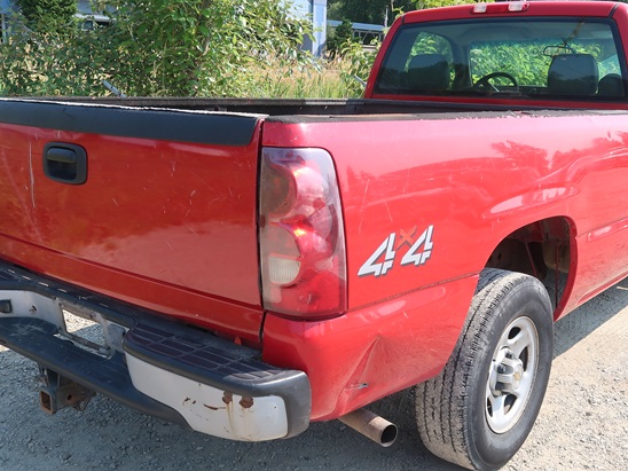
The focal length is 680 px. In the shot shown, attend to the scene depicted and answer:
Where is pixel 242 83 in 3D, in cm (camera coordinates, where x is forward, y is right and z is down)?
(642, -66, -141)

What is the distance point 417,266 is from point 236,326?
616 millimetres

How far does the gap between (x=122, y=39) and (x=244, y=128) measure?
14.4 feet

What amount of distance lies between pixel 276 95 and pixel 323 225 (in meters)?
6.42

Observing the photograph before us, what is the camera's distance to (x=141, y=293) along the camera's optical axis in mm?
2393

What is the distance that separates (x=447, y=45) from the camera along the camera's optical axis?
448 cm

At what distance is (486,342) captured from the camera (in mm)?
2580

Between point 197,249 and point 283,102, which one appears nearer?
point 197,249

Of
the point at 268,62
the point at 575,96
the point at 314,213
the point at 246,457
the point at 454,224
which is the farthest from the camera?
the point at 268,62

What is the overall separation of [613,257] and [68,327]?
272 cm

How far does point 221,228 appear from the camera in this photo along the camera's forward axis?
2057 mm

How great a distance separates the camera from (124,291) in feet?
8.04

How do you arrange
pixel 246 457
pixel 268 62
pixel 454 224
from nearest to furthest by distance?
pixel 454 224, pixel 246 457, pixel 268 62

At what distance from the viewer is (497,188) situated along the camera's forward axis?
249cm

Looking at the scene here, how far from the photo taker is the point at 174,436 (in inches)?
125

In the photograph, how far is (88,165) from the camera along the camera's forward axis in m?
2.40

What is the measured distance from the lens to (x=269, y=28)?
20.8ft

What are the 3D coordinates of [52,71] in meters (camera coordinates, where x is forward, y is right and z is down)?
(5.82, -2.18, -1.36)

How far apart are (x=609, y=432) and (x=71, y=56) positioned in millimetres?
4955

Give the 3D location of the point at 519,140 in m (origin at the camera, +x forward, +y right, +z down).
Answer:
(2.62, 0.80, -0.37)

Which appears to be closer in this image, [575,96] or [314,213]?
[314,213]

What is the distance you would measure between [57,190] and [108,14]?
395 centimetres

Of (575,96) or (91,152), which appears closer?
(91,152)
